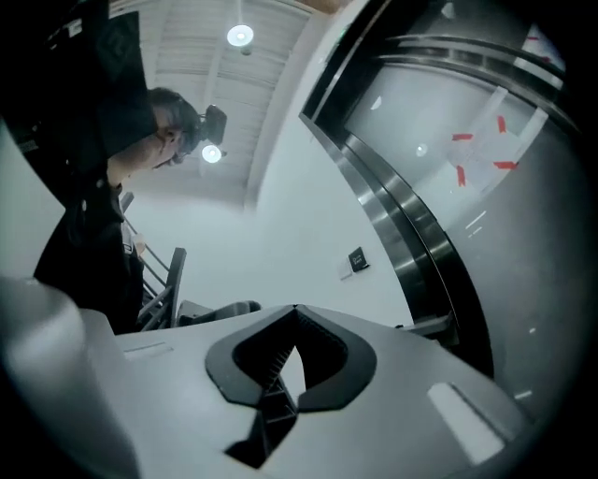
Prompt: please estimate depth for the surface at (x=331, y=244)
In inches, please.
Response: approx. 32.0 inches

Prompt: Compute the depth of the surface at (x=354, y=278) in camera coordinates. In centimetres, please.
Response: approx. 61.7 centimetres

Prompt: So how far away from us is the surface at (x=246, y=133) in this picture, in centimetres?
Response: approx. 354.7 centimetres

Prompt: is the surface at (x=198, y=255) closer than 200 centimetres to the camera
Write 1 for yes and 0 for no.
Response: 0

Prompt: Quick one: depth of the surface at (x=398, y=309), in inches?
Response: approx. 15.9 inches

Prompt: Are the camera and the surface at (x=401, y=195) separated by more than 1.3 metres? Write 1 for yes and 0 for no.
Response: 0

